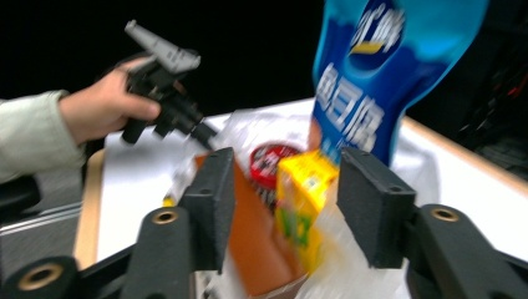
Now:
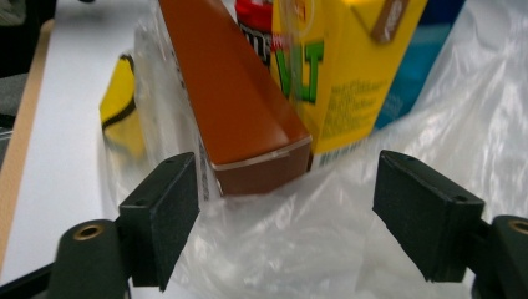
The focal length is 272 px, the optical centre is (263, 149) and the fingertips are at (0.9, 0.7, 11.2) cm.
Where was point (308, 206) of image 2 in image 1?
out of view
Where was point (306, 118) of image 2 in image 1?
[301, 260]
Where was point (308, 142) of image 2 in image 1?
[304, 279]
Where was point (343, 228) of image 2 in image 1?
out of view
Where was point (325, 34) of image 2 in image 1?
[311, 215]
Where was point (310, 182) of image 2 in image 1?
out of view
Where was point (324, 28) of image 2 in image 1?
[310, 211]
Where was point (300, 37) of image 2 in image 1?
[296, 209]
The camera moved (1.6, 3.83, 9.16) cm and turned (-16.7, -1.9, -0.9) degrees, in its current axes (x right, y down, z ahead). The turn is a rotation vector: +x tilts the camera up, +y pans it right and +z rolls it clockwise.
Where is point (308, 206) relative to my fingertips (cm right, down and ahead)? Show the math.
Same point in image 1: out of view, so can't triangulate
Depth: about 15.7 cm
Right of the camera = (x - centre x) * depth / focal length = (308 - 263) * 15.7 / 272 = 2.6 cm
Down from the camera = (y - centre y) * depth / focal length = (206 - 149) * 15.7 / 272 = 3.3 cm
From the fingertips = (right, down, depth) - fingertips = (2.6, 3.3, 15.7) - (0.9, 0.7, 11.2) = (1.7, 2.6, 4.5) cm
Between the fingers? no
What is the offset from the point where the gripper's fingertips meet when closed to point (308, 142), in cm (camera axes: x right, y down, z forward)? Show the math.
Same point in image 1: (304, 279)
Lens distortion: small
Corrected for the turn = (304, 279) rotated by (16.7, 1.9, 0.9) degrees = (308, 192)
Disparity in y = 192 - 142 = 50 px
Pixels from centre = 192 - 149 = 43 px
Depth = (focal length * move down - pixels from centre * move ahead) / disparity = (272 * 3.83 - 43 * 9.16) / 50 = (1041.76 - 393.88) / 50 = 647.88 / 50 = 13.0 cm
Right of the camera = (x - centre x) * depth / focal length = (308 - 263) * 13.0 / 272 = 2.2 cm
Down from the camera = (y - centre y) * depth / focal length = (142 - 149) * 13.0 / 272 = -0.3 cm
From the fingertips = (right, down, depth) - fingertips = (2.2, -0.3, 13.0) - (0.9, 0.7, 11.2) = (1.3, -1.0, 1.8) cm
Between the fingers? no
